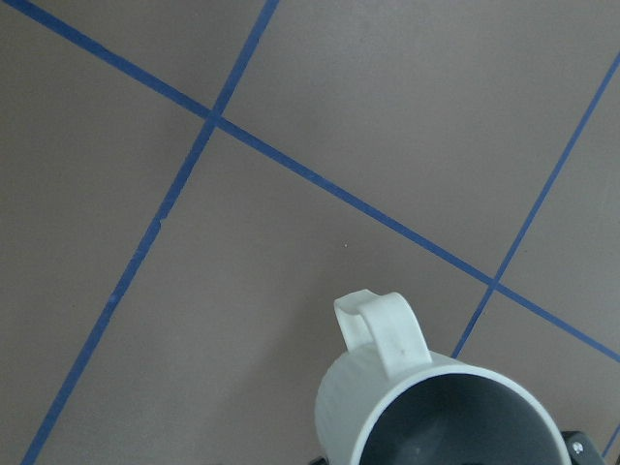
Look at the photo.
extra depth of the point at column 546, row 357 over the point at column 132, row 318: 20.8 centimetres.
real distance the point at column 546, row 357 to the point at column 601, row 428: 20.5 centimetres.
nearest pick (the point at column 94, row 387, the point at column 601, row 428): The point at column 94, row 387.
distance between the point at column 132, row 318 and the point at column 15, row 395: 11.5 centimetres.
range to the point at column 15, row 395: 38.8 centimetres.
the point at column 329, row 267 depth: 46.9 centimetres.
